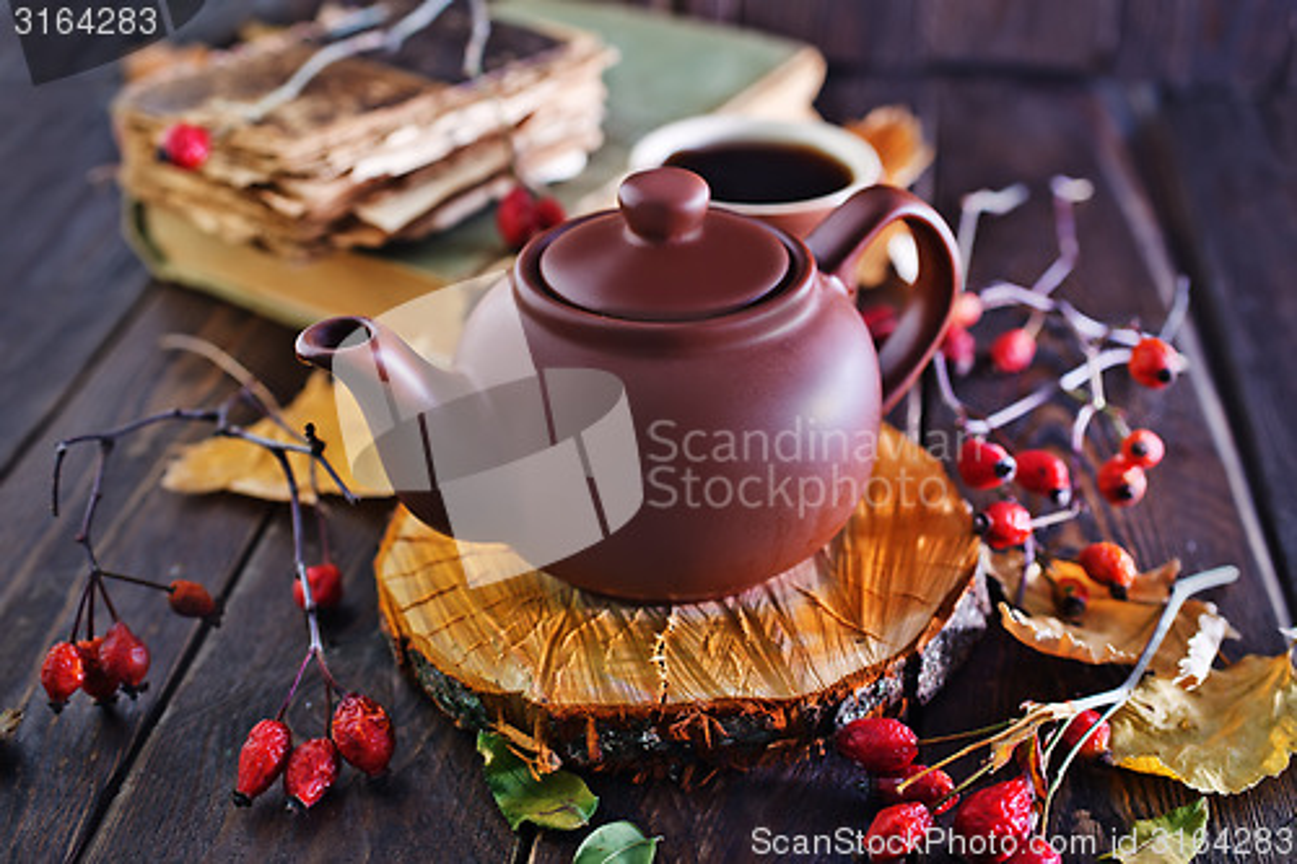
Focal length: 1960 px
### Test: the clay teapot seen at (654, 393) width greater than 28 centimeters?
No.

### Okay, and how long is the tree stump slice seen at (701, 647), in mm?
Approx. 182 millimeters.

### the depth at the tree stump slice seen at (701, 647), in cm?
Approx. 61.7 centimeters.

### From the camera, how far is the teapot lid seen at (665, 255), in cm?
Approx. 59.0 centimeters.

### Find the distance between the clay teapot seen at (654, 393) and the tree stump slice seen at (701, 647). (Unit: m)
Approx. 0.090 meters.

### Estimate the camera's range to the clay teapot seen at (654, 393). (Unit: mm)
Approx. 577 millimeters.

